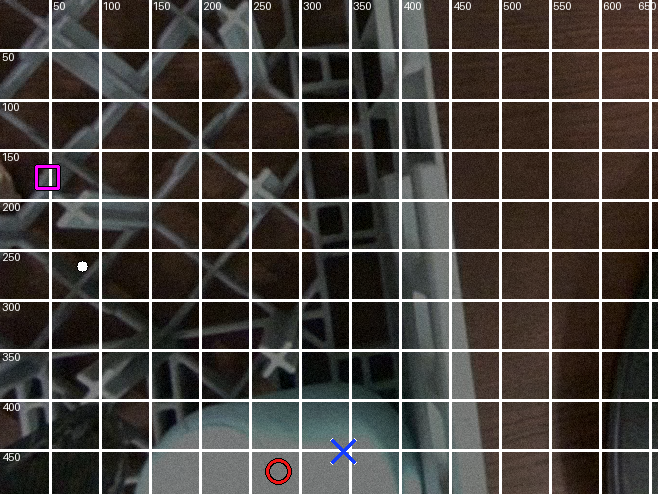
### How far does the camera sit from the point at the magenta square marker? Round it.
about 27 cm

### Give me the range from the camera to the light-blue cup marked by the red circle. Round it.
about 18 cm

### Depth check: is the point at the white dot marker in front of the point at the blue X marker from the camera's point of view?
no

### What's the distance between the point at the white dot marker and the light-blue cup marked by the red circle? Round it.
about 15 cm

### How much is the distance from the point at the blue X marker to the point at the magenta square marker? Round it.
about 16 cm

